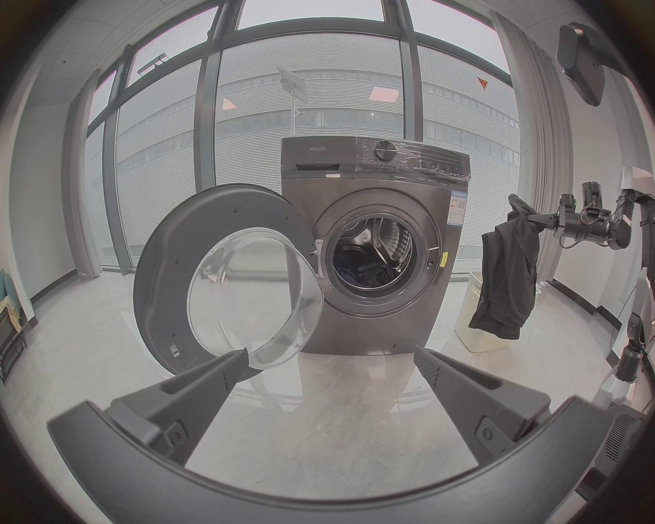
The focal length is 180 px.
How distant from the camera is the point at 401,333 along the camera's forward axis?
67.1 cm

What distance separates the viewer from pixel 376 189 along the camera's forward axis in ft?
1.577

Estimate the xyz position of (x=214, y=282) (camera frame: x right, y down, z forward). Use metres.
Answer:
(-0.186, 0.035, 0.261)

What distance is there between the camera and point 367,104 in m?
0.935

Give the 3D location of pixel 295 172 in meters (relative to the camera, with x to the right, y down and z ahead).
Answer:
(-0.088, -0.253, 0.469)

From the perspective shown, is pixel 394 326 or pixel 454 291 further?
pixel 454 291

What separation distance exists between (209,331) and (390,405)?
641 mm

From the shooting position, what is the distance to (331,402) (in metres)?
0.537

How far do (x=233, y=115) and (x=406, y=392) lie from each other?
6.299 ft

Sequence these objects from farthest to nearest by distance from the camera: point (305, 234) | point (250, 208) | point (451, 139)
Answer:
point (451, 139), point (305, 234), point (250, 208)

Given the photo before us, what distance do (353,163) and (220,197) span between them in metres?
0.350

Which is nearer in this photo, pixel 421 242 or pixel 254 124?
pixel 421 242

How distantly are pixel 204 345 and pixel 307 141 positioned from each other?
21.39 inches

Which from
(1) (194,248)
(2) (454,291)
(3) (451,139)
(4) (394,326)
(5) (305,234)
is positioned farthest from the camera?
(2) (454,291)

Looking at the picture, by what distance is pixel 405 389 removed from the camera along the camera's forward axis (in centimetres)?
56.7

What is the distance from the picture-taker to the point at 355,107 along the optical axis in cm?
94.8

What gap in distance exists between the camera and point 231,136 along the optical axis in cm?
103.8

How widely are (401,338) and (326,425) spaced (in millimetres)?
445

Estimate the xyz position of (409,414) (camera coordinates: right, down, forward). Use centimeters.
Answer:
(29.0, 54.2, 46.6)

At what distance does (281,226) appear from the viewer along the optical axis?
15.17 inches

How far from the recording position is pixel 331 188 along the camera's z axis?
482 millimetres

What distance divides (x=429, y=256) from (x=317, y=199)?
1.349 feet

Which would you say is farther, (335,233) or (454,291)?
(454,291)
